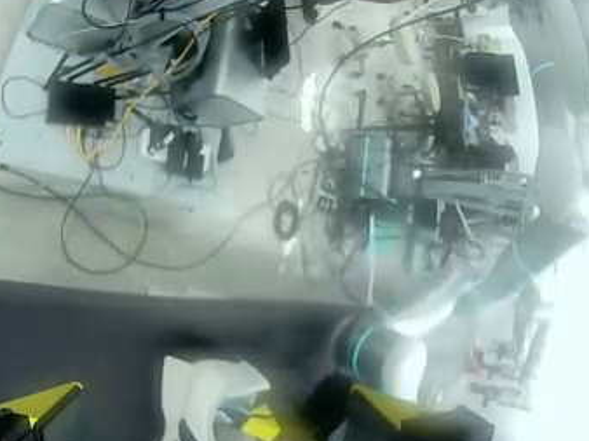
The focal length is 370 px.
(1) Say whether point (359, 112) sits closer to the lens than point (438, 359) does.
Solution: no
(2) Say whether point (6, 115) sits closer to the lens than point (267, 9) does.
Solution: yes
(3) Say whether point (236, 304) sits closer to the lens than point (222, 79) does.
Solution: yes
